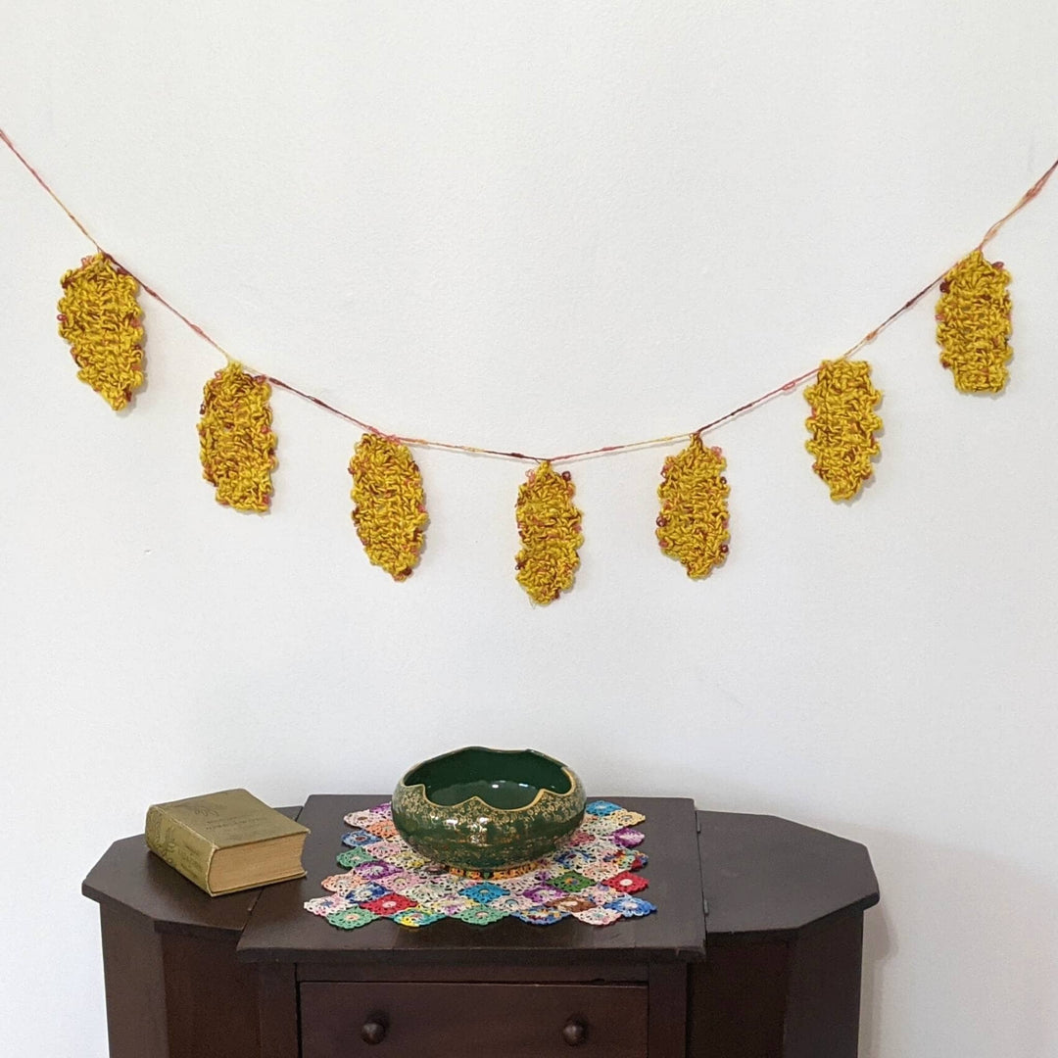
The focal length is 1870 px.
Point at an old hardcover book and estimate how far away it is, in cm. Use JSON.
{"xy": [226, 841], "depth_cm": 166.8}
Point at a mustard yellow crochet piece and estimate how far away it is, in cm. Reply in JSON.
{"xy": [104, 329], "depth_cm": 188.4}
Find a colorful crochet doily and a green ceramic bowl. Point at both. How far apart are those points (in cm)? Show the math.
Colorful crochet doily: pixel (499, 893), depth ≈ 164.4 cm
Green ceramic bowl: pixel (488, 807), depth ≈ 164.8 cm
Offset across the image ≈ 7.5 cm
Depth offset = 164.8 − 164.4 = 0.4 cm
Distance = √(offset across the image² + depth offset²) = √(7.5² + 0.4²) = 7.5 cm
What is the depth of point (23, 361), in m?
1.906
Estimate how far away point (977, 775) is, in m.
1.900
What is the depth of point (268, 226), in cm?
187.7
